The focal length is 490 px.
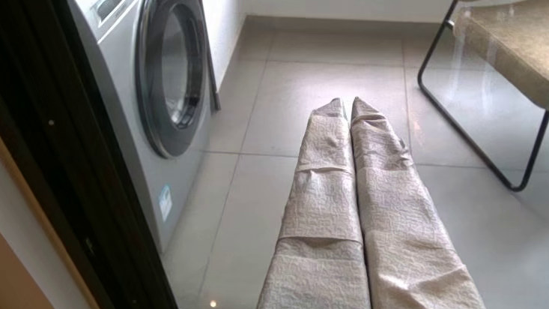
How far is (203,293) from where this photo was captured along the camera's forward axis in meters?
1.296

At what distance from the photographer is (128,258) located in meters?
0.979

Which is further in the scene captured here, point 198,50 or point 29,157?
point 198,50

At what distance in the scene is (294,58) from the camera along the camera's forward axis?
199.1cm

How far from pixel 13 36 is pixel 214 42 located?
1.098 m

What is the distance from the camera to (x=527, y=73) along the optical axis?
1261 mm

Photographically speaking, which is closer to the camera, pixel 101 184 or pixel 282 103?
pixel 101 184

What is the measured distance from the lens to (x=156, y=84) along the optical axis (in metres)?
1.106

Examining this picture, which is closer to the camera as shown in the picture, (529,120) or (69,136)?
(69,136)

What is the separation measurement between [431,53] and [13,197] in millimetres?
1584

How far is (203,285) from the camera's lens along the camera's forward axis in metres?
1.314

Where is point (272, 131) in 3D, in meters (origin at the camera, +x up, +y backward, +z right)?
(0.077, -1.712, -0.006)

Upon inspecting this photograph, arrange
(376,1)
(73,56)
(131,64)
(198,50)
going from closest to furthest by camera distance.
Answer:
1. (73,56)
2. (131,64)
3. (198,50)
4. (376,1)

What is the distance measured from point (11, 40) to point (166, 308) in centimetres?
67.2

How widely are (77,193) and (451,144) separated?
1220 millimetres

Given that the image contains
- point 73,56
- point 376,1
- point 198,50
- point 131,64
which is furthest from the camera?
point 376,1

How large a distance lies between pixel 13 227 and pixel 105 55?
14.04 inches

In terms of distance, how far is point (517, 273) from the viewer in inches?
49.82

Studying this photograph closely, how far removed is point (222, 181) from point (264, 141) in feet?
0.715

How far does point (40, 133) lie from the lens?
2.468 ft

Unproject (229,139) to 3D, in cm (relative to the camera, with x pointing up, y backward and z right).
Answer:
(5.0, -170.0, -15.2)

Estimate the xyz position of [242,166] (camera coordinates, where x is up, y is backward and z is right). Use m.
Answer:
(-0.043, -1.603, -0.102)

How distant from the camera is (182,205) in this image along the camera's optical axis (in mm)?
1434
